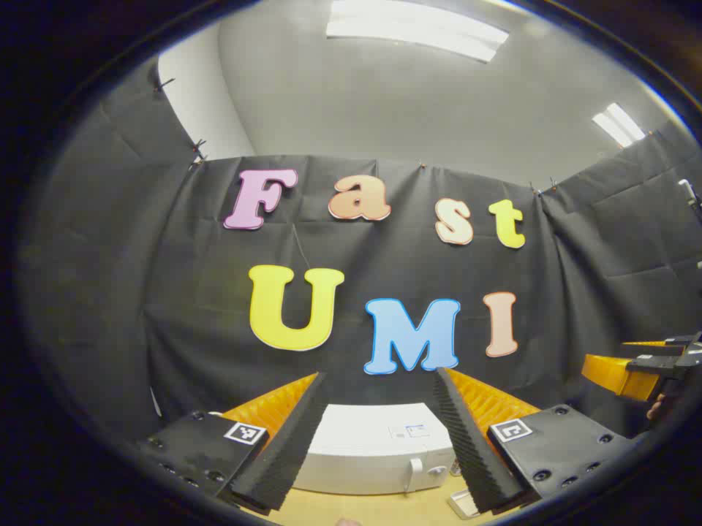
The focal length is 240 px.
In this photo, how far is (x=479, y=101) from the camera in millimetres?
1358

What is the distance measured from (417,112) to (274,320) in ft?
7.127

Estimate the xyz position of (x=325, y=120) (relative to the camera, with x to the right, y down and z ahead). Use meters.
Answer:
(-0.304, -1.571, 1.873)

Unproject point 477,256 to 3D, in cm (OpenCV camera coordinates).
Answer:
(54.7, -3.7, 91.4)

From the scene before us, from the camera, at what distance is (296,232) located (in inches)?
35.08

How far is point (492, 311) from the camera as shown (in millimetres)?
817

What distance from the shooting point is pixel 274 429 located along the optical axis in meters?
0.084

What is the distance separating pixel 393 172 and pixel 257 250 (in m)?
0.733

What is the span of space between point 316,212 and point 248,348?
0.639 metres

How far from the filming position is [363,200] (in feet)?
3.137

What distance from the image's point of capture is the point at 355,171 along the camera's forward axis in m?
1.030

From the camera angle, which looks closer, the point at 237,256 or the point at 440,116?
the point at 237,256

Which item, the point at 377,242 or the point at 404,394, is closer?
the point at 404,394

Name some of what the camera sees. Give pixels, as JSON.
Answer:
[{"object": "wooden table", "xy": [380, 508]}]

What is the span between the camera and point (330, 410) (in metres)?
0.557

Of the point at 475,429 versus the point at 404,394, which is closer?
the point at 475,429

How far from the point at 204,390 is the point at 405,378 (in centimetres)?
76.5

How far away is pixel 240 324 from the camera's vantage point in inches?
28.83
